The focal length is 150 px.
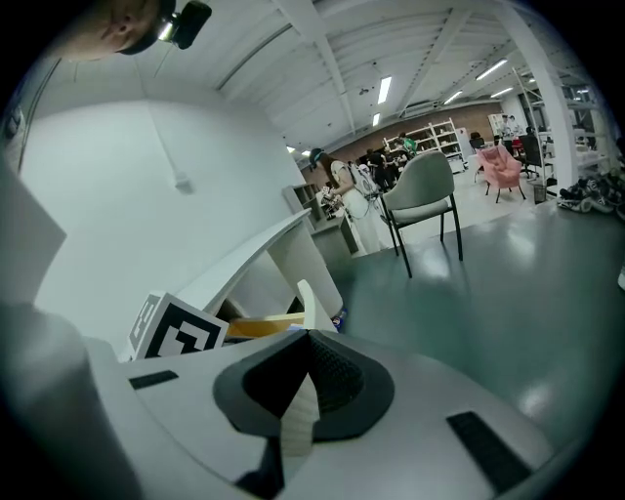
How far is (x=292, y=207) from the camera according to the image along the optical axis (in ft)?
5.595

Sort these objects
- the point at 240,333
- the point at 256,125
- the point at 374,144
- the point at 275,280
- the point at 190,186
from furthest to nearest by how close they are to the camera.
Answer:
the point at 374,144, the point at 256,125, the point at 275,280, the point at 190,186, the point at 240,333

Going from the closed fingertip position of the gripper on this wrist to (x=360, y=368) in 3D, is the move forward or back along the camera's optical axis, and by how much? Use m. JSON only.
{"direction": "back", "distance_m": 0.049}

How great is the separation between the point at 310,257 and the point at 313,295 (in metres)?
0.667

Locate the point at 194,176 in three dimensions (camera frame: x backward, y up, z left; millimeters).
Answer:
(-781, 549, 778)

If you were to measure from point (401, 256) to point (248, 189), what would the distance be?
60.28 inches

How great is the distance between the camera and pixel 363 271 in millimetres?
1362

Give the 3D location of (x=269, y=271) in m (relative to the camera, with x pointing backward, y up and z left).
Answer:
(-1.182, -0.122, 0.331)

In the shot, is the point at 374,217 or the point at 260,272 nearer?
the point at 260,272

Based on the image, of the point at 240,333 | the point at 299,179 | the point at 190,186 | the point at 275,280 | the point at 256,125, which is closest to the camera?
the point at 240,333

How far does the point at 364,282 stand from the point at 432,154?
3.363ft

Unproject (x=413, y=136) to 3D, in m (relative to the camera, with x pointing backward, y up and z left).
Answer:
(-3.564, 4.107, -3.531)

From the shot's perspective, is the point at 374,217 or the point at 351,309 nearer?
the point at 351,309

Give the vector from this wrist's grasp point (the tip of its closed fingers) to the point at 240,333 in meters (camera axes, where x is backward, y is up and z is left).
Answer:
(-0.277, -0.171, 0.195)

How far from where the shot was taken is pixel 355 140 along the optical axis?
4.422 meters

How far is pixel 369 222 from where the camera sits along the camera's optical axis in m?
1.540

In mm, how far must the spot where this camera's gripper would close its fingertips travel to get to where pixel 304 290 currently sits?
137

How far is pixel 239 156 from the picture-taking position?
1.177 metres

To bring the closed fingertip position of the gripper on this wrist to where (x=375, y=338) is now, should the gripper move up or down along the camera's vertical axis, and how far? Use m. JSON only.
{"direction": "down", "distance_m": 0.420}

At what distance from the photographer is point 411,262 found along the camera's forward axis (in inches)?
44.09

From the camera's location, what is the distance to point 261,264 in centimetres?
113.0

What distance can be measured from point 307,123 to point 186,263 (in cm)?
411.2

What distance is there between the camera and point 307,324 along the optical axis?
171 millimetres

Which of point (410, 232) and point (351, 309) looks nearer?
point (351, 309)

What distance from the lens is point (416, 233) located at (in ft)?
5.252

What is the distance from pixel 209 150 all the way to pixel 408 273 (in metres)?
1.837

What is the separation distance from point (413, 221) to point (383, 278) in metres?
0.515
